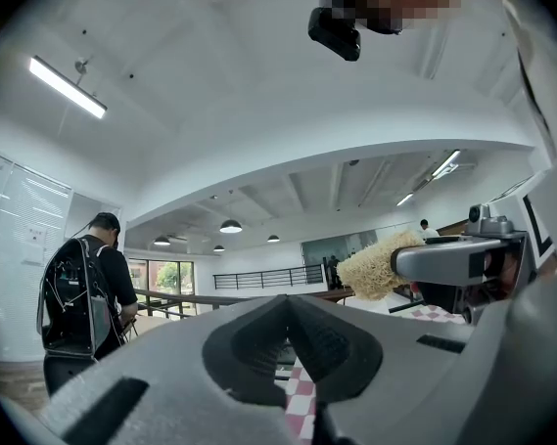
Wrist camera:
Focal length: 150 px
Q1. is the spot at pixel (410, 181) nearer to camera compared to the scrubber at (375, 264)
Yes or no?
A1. no

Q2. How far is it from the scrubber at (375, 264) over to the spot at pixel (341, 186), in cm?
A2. roughly 553.3 cm

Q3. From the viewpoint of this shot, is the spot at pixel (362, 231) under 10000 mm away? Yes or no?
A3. yes

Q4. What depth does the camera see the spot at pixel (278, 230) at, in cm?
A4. roughly 728.3 cm

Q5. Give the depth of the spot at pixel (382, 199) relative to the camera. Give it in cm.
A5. roughly 594.6 cm

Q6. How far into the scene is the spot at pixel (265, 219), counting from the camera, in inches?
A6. roughly 280.1 in

